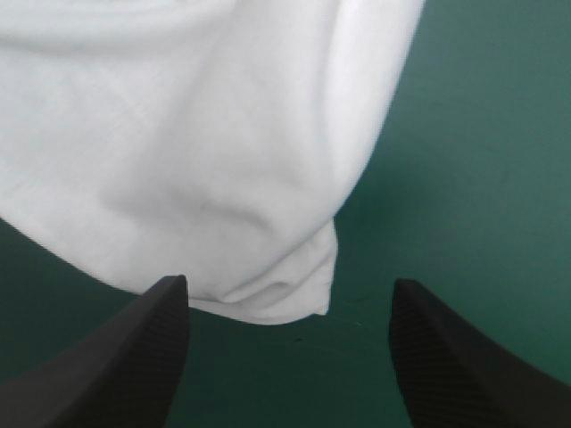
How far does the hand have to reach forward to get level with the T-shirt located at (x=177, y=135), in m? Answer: 0.060m.
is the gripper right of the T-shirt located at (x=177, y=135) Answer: Yep.
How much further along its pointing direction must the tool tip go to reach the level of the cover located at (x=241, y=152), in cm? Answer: 5.5cm.
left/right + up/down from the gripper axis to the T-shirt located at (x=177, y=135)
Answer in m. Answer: 0.042m to the left; 0.035m up.
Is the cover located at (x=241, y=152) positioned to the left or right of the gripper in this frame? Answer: Left.
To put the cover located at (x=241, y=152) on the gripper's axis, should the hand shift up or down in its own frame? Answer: Up.
